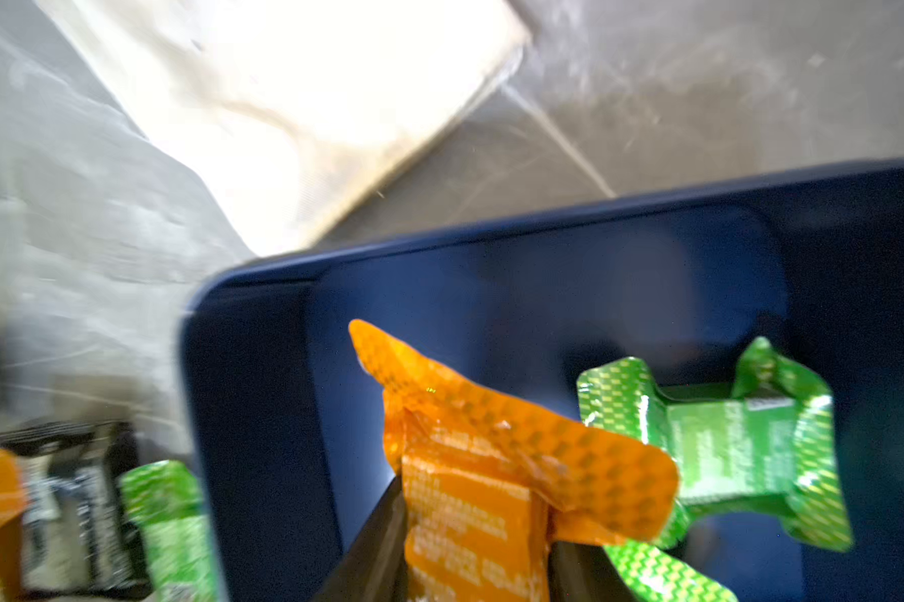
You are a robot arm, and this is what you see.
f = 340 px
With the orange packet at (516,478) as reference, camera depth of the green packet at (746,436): farther.
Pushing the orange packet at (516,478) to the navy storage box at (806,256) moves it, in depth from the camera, farther
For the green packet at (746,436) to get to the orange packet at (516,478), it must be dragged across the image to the left.
